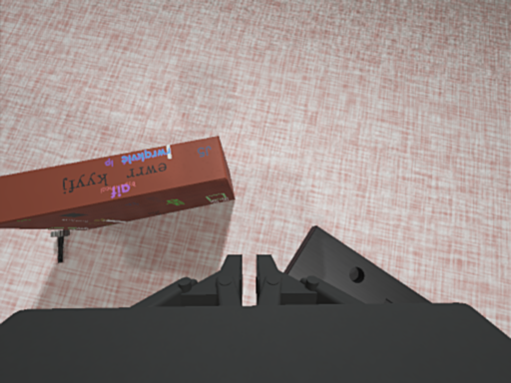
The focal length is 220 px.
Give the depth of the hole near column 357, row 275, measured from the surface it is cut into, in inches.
0.3
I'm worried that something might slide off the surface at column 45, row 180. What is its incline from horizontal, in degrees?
0
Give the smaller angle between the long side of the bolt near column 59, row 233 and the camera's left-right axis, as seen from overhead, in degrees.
81
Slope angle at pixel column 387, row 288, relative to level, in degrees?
0
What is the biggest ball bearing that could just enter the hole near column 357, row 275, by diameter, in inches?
0.4
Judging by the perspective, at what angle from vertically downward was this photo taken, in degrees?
11
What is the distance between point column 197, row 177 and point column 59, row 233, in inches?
4.5
